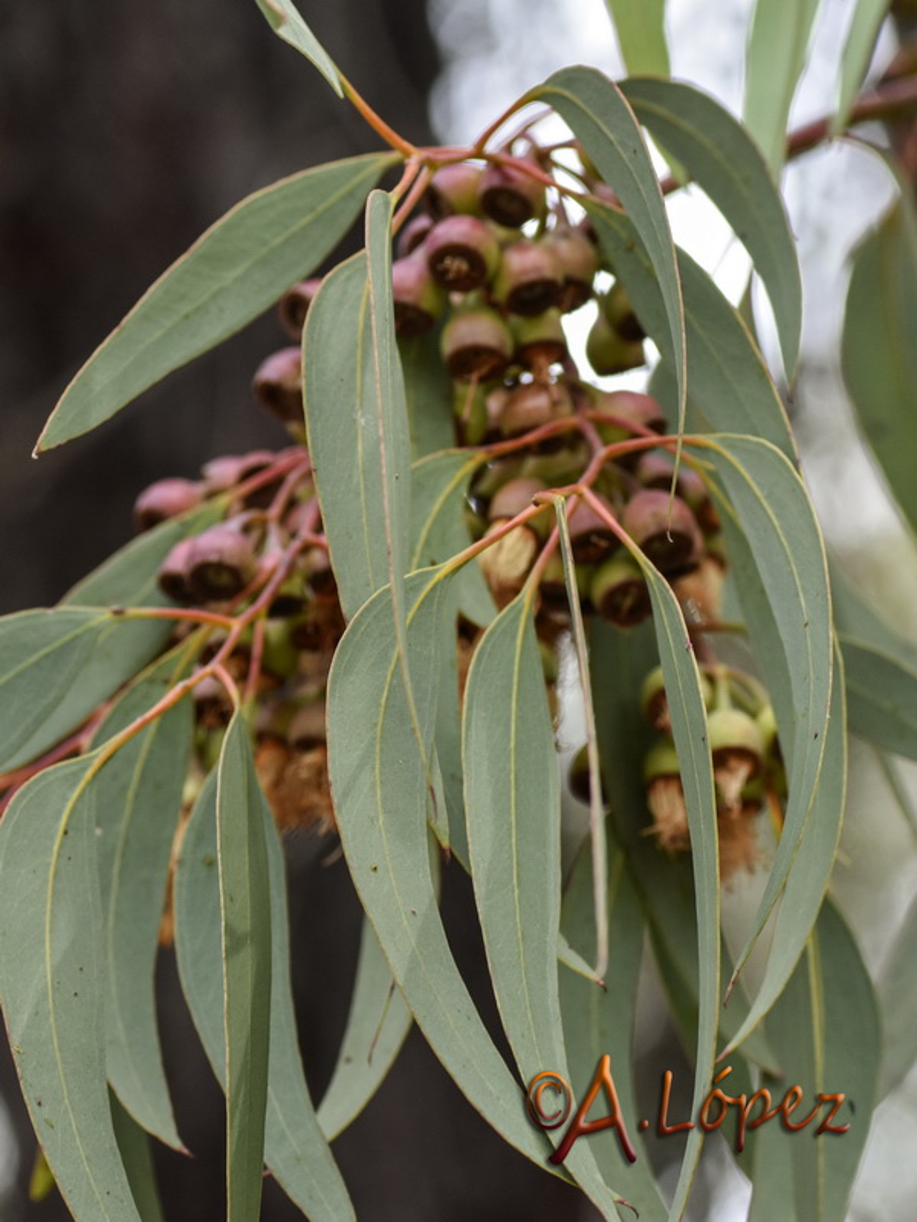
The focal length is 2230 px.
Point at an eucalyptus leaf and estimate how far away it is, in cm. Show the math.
Pixel: (139, 883)
Edges: (135, 1117), (158, 663)
Span in pixels = sqrt((158 - 135)^2 + (1117 - 663)^2) = 455 px
Real span: about 7.8 cm
Distance from the camera = focal length * real span / span in pixels = 2230 * 7.8 / 455 = 38.2 cm
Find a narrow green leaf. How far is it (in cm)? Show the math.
Pixel: (401, 839)
Edges: (364, 610), (534, 1160)
Span in pixels = sqrt((534 - 364)^2 + (1160 - 610)^2) = 576 px
Real span: about 8.1 cm
Distance from the camera = focal length * real span / span in pixels = 2230 * 8.1 / 576 = 31.4 cm
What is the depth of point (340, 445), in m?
0.329
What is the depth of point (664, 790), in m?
0.371
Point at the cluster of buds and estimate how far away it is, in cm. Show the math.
Pixel: (729, 762)
Edges: (716, 666), (723, 877)
Span in pixels = sqrt((723 - 716)^2 + (877 - 666)^2) = 211 px
Real span: about 3.6 cm
Distance from the camera = focal length * real span / span in pixels = 2230 * 3.6 / 211 = 38.0 cm
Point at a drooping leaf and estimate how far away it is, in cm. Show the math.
Pixel: (517, 848)
Edges: (512, 601), (609, 1215)
Span in pixels = sqrt((609 - 512)^2 + (1215 - 601)^2) = 622 px
Real span: about 8.9 cm
Distance from the camera = focal length * real span / span in pixels = 2230 * 8.9 / 622 = 31.9 cm
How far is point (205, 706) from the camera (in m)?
0.388
